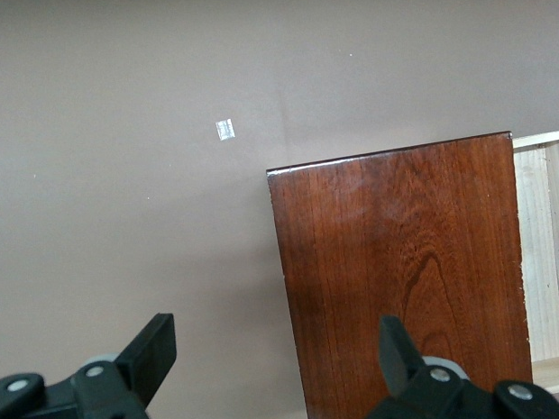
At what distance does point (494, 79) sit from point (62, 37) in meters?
0.674

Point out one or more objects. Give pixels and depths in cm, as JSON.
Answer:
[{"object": "box", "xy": [404, 272], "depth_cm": 36.5}, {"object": "drawer", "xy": [541, 235], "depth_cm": 46.1}]

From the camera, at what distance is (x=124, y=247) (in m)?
0.563

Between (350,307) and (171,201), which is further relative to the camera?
(171,201)

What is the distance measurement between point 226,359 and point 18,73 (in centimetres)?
55.9

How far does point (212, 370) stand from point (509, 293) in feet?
1.504

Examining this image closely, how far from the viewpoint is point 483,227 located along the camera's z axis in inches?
14.29

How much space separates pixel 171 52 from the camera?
53.5 centimetres

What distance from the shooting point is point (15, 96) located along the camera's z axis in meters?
0.536

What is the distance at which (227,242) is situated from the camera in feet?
1.858

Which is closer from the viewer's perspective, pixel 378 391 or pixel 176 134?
pixel 378 391

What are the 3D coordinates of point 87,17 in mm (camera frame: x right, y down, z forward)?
(-291, -291, 528)

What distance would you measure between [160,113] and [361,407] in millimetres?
487

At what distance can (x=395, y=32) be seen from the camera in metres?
0.540

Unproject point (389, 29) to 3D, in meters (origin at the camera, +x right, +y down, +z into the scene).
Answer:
(0.171, -0.280, 0.539)

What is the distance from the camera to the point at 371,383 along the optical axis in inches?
14.83

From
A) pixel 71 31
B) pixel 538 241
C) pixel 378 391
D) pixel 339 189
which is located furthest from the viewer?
pixel 71 31

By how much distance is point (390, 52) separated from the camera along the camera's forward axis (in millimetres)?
542
